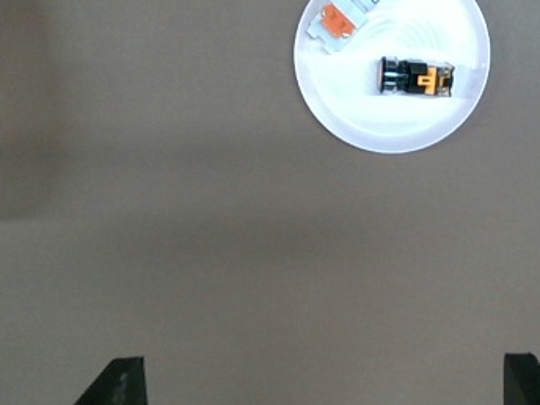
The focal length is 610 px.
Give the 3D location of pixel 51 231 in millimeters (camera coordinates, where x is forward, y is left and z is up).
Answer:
(675, 223, -28)

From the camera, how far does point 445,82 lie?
1.781 ft

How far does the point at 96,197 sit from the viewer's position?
2.155 ft

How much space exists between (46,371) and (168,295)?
0.540ft

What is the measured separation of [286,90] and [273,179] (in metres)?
0.091

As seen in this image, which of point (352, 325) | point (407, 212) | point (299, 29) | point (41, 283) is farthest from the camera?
point (41, 283)

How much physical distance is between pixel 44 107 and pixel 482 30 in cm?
44.0

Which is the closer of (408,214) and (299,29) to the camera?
(299,29)

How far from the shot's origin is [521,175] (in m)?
0.568

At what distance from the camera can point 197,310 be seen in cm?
66.5

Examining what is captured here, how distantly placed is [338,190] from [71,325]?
1.054 feet

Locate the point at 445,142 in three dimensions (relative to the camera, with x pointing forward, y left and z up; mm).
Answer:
(576, -171, 59)

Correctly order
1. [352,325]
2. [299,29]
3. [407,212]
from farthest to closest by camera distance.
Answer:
[352,325]
[407,212]
[299,29]

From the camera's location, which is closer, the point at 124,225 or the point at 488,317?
the point at 488,317

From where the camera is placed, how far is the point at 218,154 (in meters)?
0.622

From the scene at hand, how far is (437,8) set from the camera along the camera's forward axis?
1.783ft

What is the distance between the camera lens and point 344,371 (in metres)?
0.651

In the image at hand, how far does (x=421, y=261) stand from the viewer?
608 mm

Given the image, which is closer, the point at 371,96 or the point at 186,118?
the point at 371,96

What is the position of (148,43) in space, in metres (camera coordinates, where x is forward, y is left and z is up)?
(0.609, 0.118, 0.157)

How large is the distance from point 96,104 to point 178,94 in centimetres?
8.4

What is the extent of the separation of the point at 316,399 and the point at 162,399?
6.53 inches

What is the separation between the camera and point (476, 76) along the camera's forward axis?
545 millimetres
